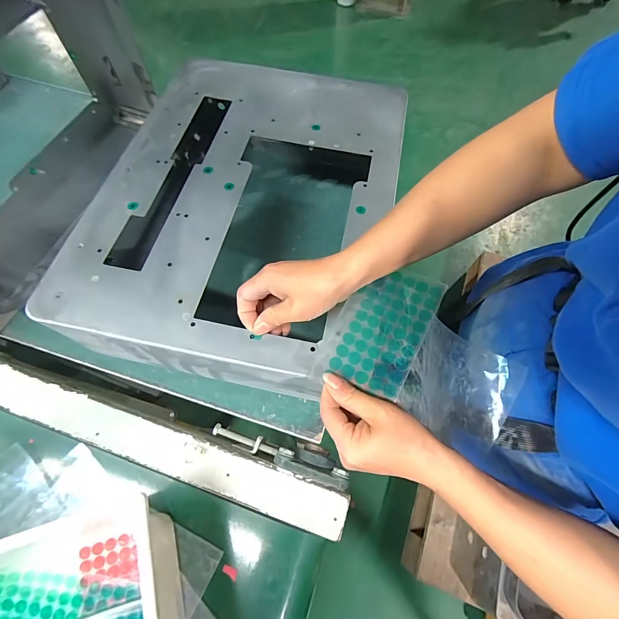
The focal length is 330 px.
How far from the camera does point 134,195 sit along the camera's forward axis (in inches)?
15.42

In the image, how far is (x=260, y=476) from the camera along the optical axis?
375mm

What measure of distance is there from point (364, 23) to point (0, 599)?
284.6 cm

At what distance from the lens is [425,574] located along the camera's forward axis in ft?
2.804

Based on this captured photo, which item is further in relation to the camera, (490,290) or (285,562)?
(490,290)

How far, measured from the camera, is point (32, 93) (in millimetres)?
661

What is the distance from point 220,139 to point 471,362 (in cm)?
42.0

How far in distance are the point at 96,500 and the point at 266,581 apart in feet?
0.678

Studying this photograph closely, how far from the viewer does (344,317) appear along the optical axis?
319 millimetres

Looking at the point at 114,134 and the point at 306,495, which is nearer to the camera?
the point at 306,495

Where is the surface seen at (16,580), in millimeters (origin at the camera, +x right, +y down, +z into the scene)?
(-294, 271, 327)

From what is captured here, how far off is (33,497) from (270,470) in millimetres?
268

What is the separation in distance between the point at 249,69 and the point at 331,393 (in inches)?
19.83

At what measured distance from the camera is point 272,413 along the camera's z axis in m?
0.415

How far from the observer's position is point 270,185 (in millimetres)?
578

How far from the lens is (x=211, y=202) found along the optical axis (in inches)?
15.25

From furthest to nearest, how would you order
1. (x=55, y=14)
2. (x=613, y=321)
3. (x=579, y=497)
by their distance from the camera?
(x=55, y=14)
(x=579, y=497)
(x=613, y=321)

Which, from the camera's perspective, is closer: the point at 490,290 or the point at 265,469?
the point at 265,469

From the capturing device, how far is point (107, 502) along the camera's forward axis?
14.37 inches

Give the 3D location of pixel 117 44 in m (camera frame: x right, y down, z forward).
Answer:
(-0.315, -0.435, 0.536)

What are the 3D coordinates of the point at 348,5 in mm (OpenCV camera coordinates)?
(251, -1981, 2129)

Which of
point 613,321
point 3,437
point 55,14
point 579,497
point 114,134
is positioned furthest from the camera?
point 114,134

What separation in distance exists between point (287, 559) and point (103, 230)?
1.361ft
